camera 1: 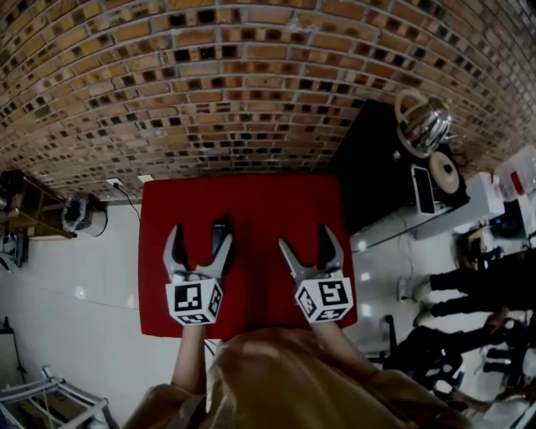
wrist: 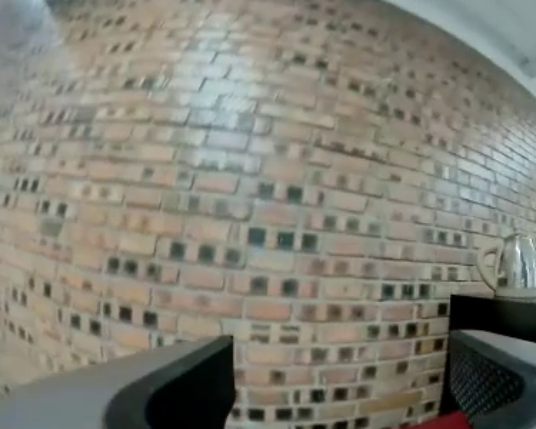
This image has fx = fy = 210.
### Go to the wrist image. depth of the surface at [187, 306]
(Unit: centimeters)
About 52.7 cm.

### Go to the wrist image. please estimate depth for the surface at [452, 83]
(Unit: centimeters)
Somewhere near 66.5 cm.

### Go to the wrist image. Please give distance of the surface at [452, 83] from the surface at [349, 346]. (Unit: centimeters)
Roughly 115.5 cm in a straight line.

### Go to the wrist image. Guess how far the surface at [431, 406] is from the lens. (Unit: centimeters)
Roughly 40.8 cm from the viewpoint.

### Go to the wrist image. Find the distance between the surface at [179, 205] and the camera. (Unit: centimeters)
Estimated at 58.0 cm.

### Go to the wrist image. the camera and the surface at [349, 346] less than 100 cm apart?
yes

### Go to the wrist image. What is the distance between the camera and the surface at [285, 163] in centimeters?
Approximately 59.3 cm.

